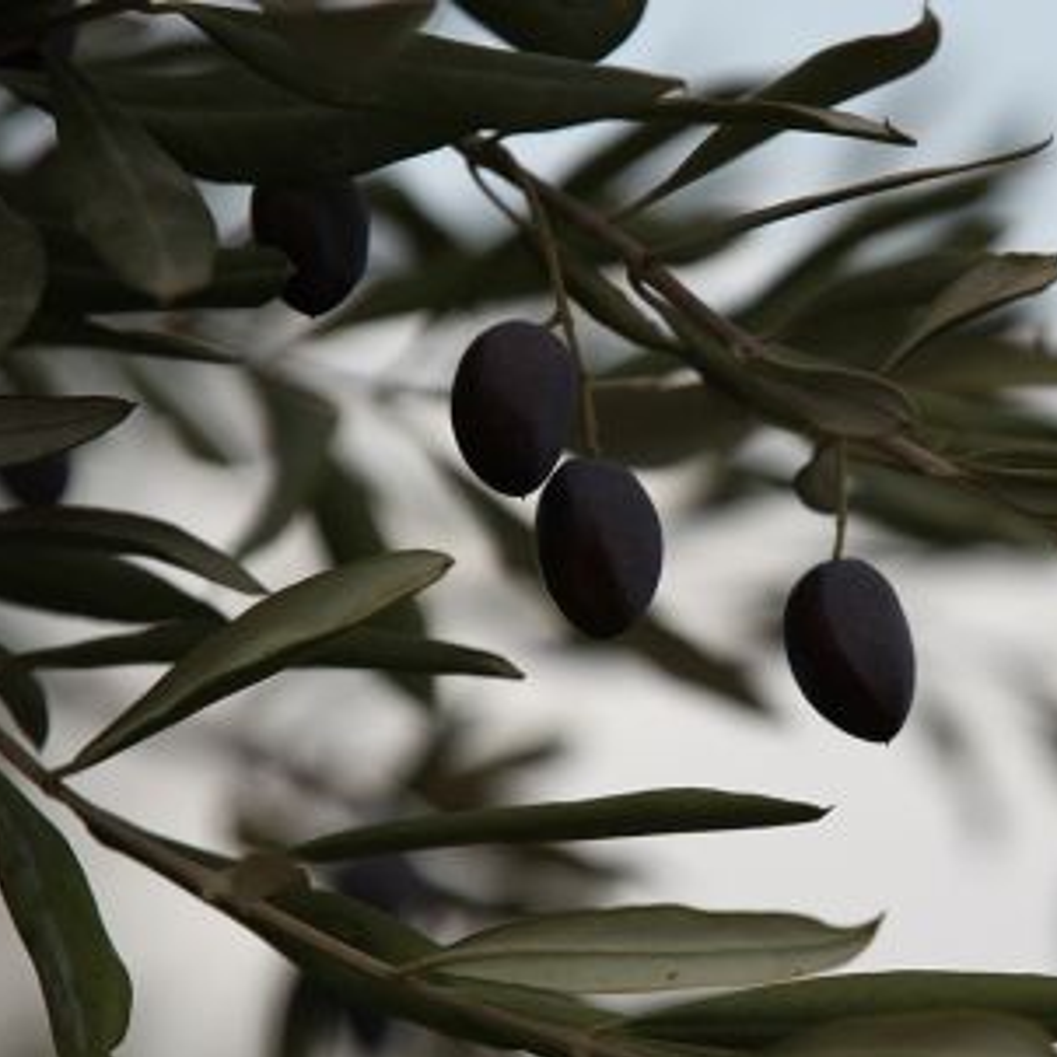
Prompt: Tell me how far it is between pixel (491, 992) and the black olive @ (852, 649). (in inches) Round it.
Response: About 2 in apart.

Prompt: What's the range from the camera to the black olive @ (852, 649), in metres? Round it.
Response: Looks like 0.65 m.

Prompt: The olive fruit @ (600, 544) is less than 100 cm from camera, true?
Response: yes

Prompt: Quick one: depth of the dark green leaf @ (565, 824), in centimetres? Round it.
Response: That's 63 cm.

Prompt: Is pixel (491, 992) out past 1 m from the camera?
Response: no

